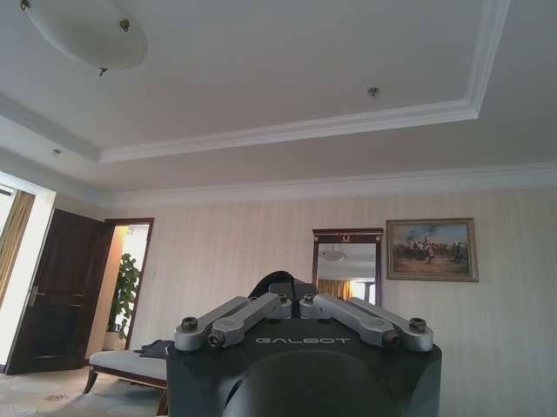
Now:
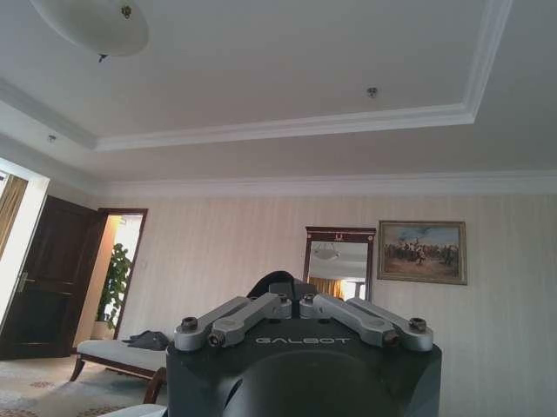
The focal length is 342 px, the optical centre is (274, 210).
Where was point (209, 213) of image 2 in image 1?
[215, 219]
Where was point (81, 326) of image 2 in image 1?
[92, 337]
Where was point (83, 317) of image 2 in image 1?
[94, 328]
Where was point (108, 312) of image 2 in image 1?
[119, 322]
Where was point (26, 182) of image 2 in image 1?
[33, 196]
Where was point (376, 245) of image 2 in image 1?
[384, 245]
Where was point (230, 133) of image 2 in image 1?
[232, 139]
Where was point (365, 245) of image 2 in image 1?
[373, 245]
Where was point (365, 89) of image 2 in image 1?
[366, 89]
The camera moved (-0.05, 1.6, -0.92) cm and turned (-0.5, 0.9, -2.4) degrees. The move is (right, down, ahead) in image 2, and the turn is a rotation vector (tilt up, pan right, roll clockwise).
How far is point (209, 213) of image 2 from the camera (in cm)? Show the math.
Same point in image 1: (215, 219)
Lens distortion: small
With the camera's turn undone = (215, 219) rotated by (0.5, -0.9, 2.4) degrees = (209, 213)
Shift in x = 209 − 209 = 0 px, too small to triangulate
Estimated depth ≈ 432.9 cm
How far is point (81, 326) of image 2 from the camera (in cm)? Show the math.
Same point in image 1: (92, 337)
Lens distortion: small
With the camera's turn undone = (92, 337) rotated by (0.5, -0.9, 2.4) degrees = (80, 327)
Shift in x = 80 − 81 = -1 px, too small to triangulate
Estimated depth ≈ 471.4 cm
